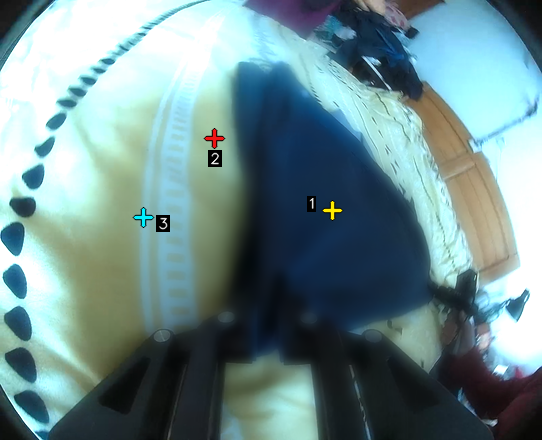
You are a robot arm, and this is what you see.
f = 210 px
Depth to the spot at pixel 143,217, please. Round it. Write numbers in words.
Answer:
Four inches
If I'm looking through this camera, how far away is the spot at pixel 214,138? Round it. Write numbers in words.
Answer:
Six inches
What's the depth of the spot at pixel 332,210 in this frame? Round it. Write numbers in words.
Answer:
Eight inches
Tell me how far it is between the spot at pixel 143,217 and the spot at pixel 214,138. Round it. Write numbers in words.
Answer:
Three inches
